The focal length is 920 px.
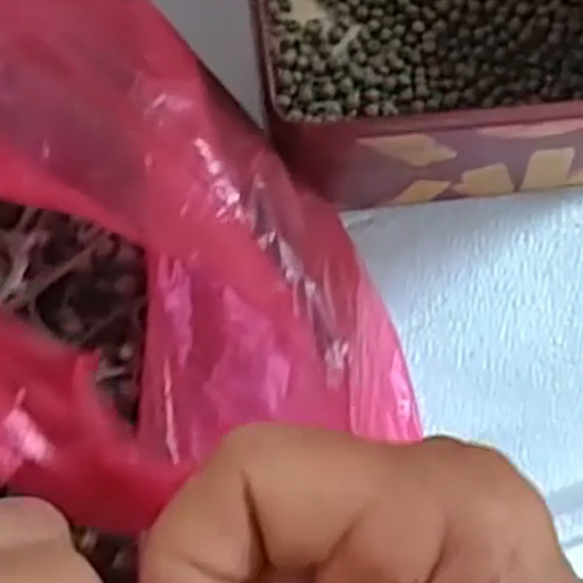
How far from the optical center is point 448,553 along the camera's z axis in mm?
150

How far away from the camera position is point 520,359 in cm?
45.6

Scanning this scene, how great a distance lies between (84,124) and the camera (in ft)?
0.969

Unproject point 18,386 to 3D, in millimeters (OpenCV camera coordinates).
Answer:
(-59, 20, 205)

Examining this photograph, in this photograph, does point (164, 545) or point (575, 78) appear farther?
point (575, 78)

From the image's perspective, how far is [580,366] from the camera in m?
0.455

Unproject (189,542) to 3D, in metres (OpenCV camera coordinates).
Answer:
(-0.017, 0.042, 0.156)

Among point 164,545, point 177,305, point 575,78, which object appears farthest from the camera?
point 575,78

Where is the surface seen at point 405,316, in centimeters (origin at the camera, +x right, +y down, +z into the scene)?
(5.8, 1.3, 45.9)

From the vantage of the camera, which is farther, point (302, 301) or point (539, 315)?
point (539, 315)

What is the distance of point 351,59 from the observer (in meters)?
0.461

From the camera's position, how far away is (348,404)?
0.335 metres

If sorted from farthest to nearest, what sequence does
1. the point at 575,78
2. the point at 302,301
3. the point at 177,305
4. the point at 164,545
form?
the point at 575,78
the point at 302,301
the point at 177,305
the point at 164,545

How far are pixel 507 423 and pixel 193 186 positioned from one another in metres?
0.227

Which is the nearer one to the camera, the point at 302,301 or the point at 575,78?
the point at 302,301

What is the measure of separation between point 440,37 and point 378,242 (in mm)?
109

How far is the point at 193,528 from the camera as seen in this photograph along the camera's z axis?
0.157 metres

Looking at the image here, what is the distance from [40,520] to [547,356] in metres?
0.335

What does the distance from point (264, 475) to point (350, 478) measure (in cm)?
1.4

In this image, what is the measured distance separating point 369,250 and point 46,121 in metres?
0.214

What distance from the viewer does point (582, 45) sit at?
1.478 feet

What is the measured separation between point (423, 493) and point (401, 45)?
13.78 inches

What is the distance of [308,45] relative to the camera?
0.462m
